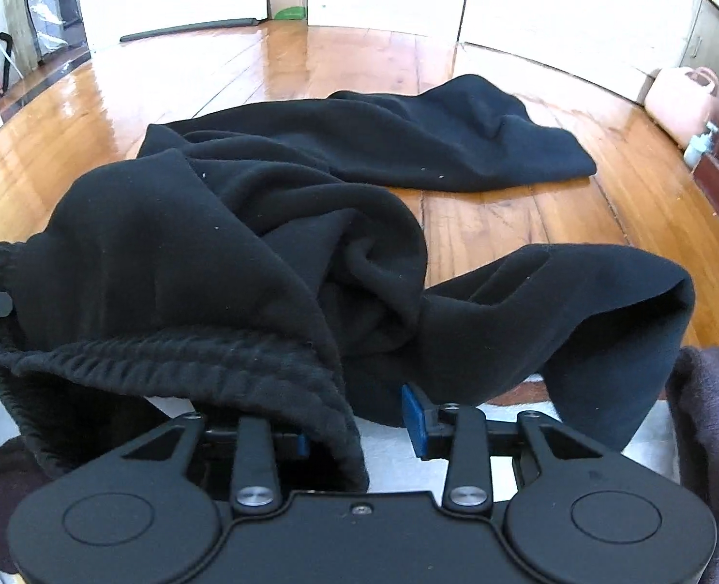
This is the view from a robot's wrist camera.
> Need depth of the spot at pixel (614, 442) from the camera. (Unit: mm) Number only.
148
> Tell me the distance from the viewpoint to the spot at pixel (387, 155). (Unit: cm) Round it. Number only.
33
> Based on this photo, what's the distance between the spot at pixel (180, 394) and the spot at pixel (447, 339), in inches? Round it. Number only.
4
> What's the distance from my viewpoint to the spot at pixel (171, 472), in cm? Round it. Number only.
6
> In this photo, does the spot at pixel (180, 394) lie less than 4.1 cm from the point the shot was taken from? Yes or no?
No.
